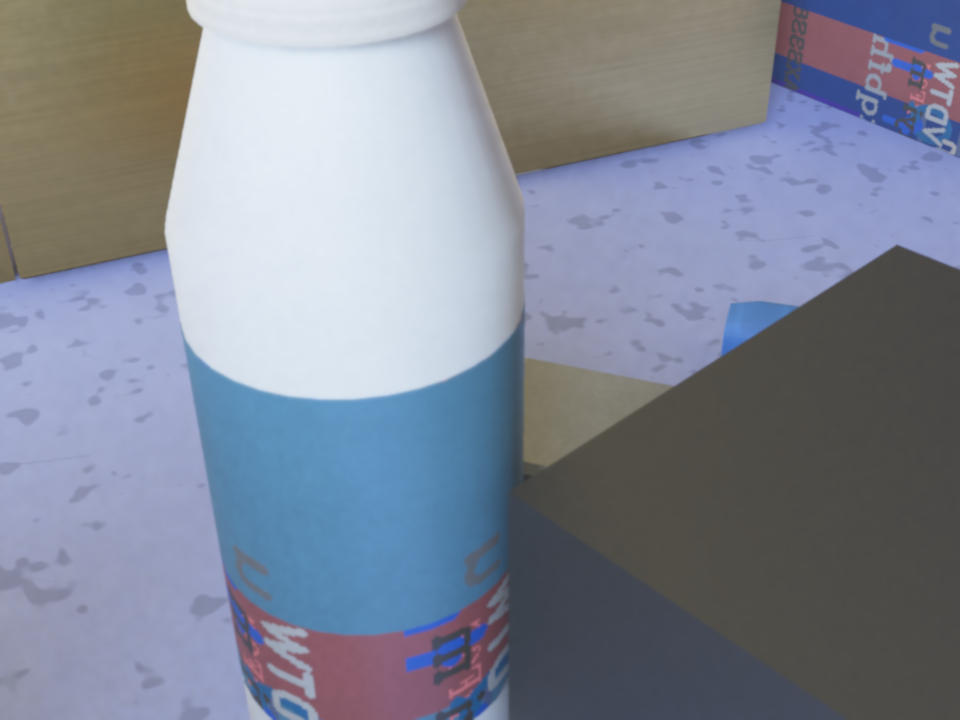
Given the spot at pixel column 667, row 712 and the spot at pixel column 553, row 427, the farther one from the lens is the spot at pixel column 553, row 427.
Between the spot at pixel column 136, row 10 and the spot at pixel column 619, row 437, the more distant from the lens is the spot at pixel column 136, row 10.
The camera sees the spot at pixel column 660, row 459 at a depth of 0.16 m.
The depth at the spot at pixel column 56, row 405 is 0.27 m.
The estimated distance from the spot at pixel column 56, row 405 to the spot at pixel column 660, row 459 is 0.16 m.
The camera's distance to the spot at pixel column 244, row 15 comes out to 0.12 m.
